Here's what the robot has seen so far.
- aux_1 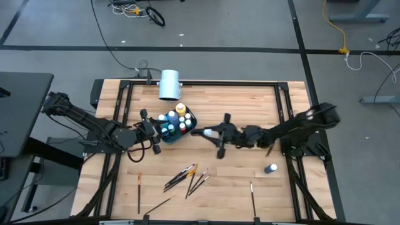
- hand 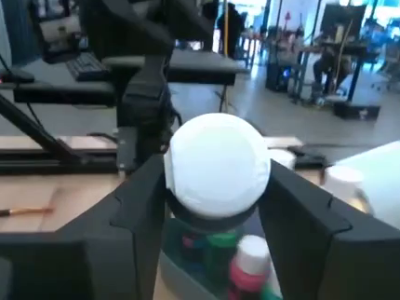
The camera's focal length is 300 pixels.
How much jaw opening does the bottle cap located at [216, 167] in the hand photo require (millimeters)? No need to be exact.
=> roughly 30 millimetres
